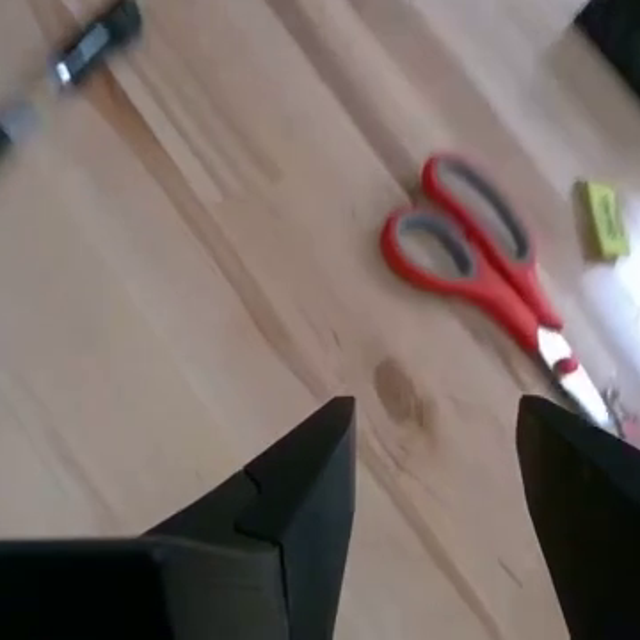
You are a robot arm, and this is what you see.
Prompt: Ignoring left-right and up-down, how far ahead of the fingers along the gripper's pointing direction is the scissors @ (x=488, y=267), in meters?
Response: 0.164 m

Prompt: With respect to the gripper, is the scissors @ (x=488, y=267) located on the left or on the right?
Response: right

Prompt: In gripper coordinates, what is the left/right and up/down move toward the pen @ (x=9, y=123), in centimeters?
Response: 15.3 cm left; 5.0 cm up

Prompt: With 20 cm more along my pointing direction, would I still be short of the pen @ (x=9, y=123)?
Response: no

